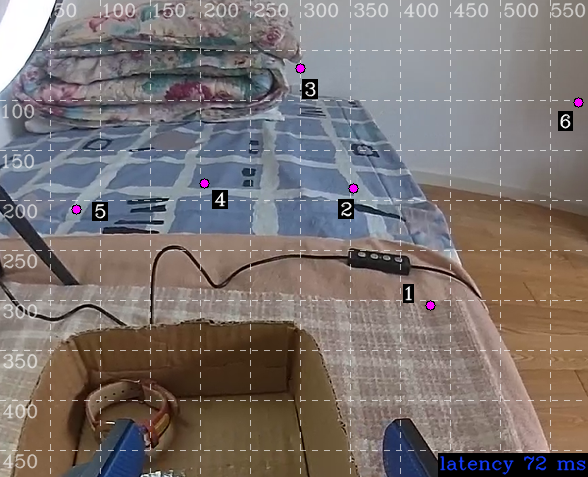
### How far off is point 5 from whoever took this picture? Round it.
~0.57 m

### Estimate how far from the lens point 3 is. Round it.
~1.39 m

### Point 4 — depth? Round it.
~0.66 m

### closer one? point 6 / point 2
point 2

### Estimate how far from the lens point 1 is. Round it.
~0.38 m

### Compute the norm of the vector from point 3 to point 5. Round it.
~1.05 m

